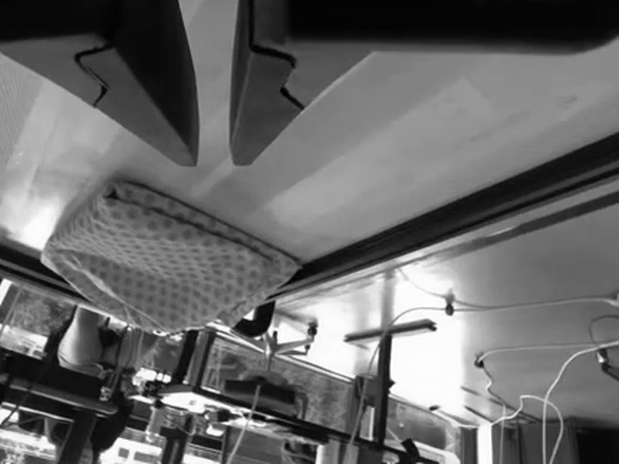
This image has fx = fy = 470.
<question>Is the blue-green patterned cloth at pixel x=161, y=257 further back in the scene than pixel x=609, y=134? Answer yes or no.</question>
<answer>Yes</answer>
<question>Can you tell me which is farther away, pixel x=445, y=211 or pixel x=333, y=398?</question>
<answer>Pixel x=333, y=398</answer>
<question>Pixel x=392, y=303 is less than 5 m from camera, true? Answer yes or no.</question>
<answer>Yes</answer>
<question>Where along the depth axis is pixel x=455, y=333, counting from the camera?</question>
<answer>2.99 m</answer>
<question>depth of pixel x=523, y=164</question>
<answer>0.33 m</answer>
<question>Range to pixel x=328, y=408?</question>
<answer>3.99 m</answer>
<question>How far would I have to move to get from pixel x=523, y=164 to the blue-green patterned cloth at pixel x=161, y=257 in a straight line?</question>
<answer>0.35 m</answer>
